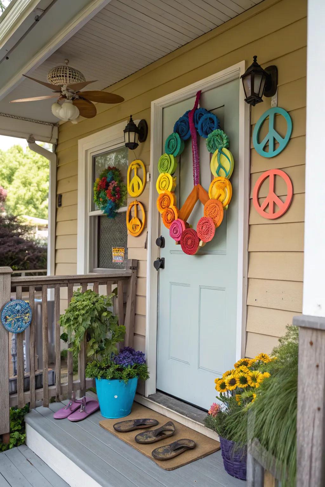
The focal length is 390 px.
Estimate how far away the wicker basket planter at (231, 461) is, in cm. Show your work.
Edges: (219, 436), (245, 480)
Actual span ≈ 25.9 cm
Span in pixels = √((245 - 219)² + (480 - 436)²) = 51 px
Distance from the camera = focal length × actual span / span in pixels = 390 × 25.9 / 51 = 198.1 cm
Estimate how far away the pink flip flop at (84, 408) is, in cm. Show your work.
Edges: (93, 399), (75, 422)
Actual span ≈ 20.1 cm
Span in pixels = √((93 - 75)² + (422 - 399)²) = 29 px
Distance from the camera = focal length × actual span / span in pixels = 390 × 20.1 / 29 = 270.3 cm
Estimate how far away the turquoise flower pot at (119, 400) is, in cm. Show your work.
Edges: (95, 382), (137, 382)
Actual span ≈ 29.1 cm
Span in pixels = 137 - 95 = 42 px
Distance from the camera = focal length × actual span / span in pixels = 390 × 29.1 / 42 = 270.2 cm
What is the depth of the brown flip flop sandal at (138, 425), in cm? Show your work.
Edges: (113, 428), (158, 421)
Actual span ≈ 29.5 cm
Span in pixels = √((158 - 113)² + (428 - 421)²) = 46 px
Distance from the camera = focal length × actual span / span in pixels = 390 × 29.5 / 46 = 250.1 cm
